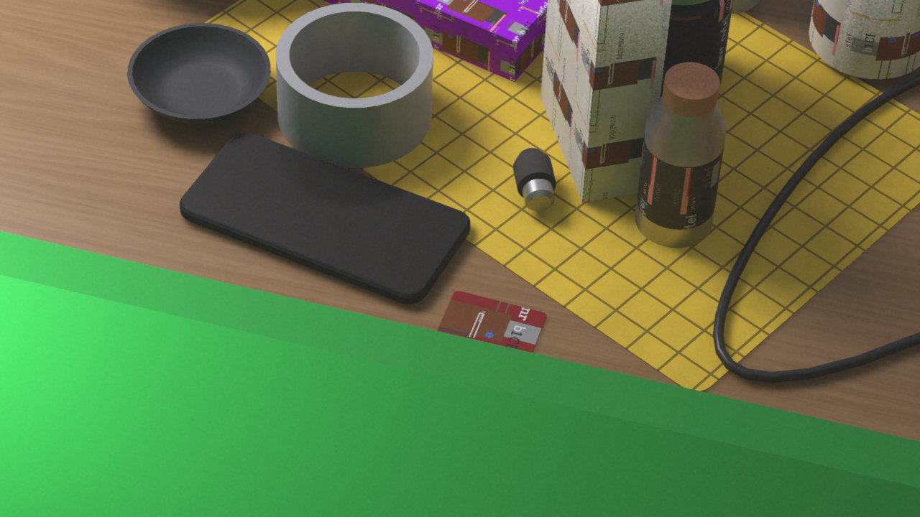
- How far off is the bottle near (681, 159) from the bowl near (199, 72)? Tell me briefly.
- Around 0.31 meters, point to point.
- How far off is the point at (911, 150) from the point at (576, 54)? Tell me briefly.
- Around 0.22 meters, point to point.
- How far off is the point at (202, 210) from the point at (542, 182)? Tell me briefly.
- Around 0.19 meters, point to point.
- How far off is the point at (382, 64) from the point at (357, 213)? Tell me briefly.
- Around 0.13 meters, point to point.
